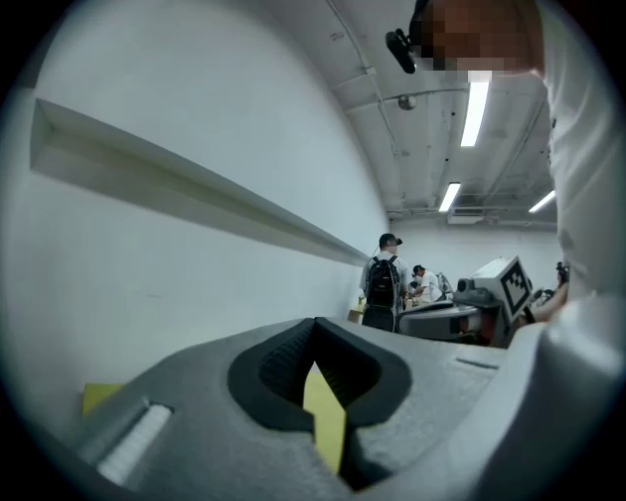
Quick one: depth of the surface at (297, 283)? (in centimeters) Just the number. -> 97.5
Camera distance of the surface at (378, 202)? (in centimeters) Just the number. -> 268.2
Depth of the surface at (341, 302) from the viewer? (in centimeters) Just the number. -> 155.9
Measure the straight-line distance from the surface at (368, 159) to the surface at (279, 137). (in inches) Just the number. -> 82.6
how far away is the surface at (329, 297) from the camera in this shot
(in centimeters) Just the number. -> 133.3
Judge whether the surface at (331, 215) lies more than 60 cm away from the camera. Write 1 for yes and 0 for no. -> 1
